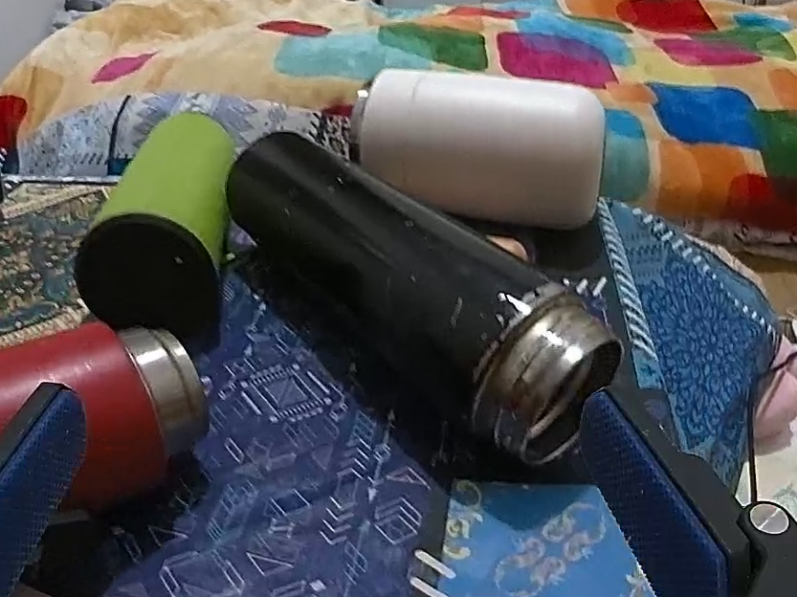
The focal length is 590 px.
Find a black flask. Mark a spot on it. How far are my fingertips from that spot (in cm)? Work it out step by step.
Where the fingertips would meet: pixel (334, 392), depth ≈ 12.9 cm
Black flask: pixel (406, 284), depth ≈ 20.1 cm
Forward = object depth - fingertip depth = 20.1 - 12.9 = 7.2 cm
Right of the fingertips ≈ 2.5 cm
Down from the fingertips ≈ -1.7 cm
Total distance = sqrt(forward^2 + right^2 + down^2) = sqrt(7.2^2 + 2.5^2 + (-1.7)^2) = 7.8 cm
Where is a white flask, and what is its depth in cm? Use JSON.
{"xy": [482, 150], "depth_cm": 29.7}
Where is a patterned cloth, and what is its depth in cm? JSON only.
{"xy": [329, 552], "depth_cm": 16.5}
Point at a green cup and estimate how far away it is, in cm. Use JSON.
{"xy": [166, 208], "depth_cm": 24.5}
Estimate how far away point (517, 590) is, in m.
0.147
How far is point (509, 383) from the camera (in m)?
0.165
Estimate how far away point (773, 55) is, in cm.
70.2
